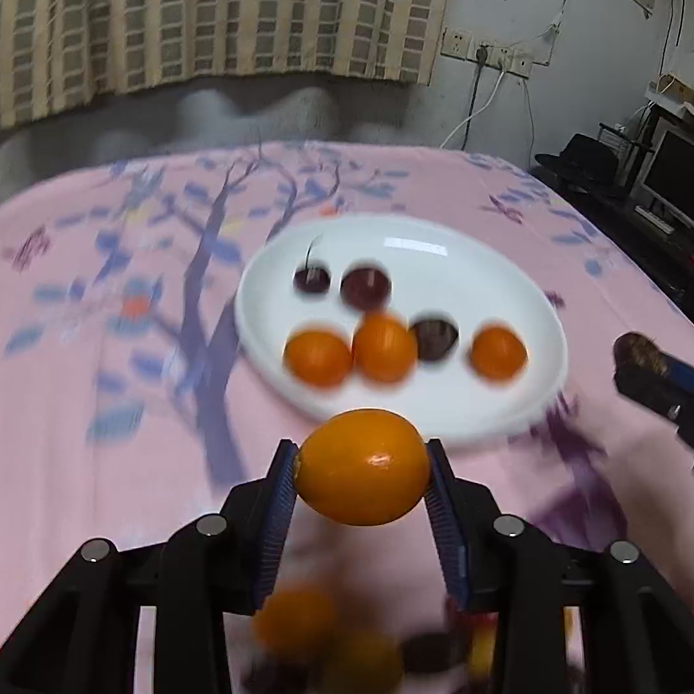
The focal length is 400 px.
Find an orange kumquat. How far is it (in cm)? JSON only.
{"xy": [362, 466], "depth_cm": 10.3}
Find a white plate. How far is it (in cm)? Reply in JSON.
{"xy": [491, 407], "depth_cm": 26.2}
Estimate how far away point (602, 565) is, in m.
0.058
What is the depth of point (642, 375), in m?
0.150
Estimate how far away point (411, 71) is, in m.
0.761
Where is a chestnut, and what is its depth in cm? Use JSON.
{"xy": [635, 349], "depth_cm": 16.7}
